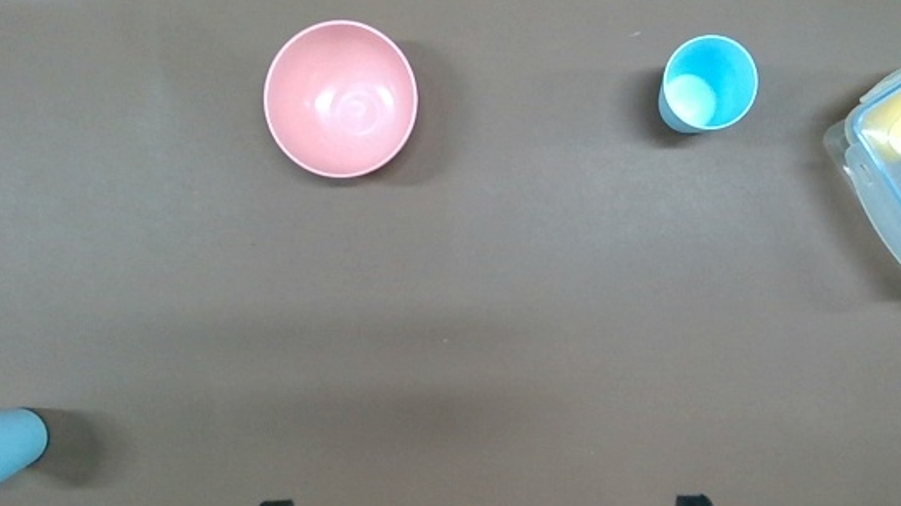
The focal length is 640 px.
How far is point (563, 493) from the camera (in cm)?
62.0
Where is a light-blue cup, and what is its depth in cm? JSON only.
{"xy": [711, 82], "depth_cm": 58.3}
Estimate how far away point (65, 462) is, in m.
0.628
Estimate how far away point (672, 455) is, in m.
0.615
